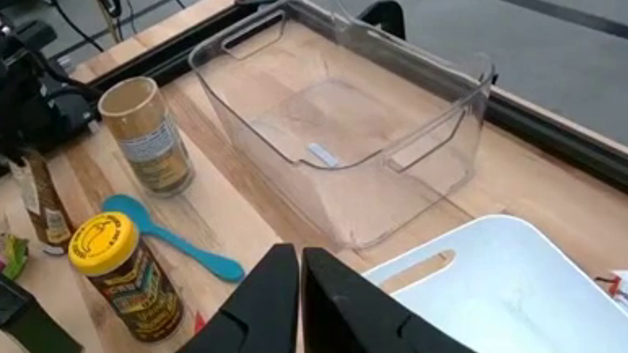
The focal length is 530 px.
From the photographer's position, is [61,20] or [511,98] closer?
[511,98]

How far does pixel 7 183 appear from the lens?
602 mm

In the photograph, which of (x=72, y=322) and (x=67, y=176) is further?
(x=67, y=176)

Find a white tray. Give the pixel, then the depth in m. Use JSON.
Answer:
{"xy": [511, 290], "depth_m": 0.374}

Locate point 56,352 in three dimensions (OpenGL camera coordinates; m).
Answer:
(-0.203, -0.139, -0.394)

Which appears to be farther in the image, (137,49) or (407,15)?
(407,15)

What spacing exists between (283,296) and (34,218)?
1.548ft

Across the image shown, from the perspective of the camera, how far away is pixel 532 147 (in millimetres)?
494

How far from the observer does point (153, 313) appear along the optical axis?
392mm

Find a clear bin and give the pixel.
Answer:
(348, 127)

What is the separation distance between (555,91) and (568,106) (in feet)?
0.300

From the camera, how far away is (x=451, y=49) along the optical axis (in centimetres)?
228.5

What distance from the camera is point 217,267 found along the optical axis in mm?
454

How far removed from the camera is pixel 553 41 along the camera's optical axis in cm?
219.0

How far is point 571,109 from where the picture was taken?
1899mm

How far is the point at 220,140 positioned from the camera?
584 millimetres

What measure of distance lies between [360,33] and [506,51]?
175.5 centimetres

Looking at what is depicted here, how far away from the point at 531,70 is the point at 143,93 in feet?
6.223

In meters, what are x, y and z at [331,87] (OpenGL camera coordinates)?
(0.018, 0.103, -0.617)
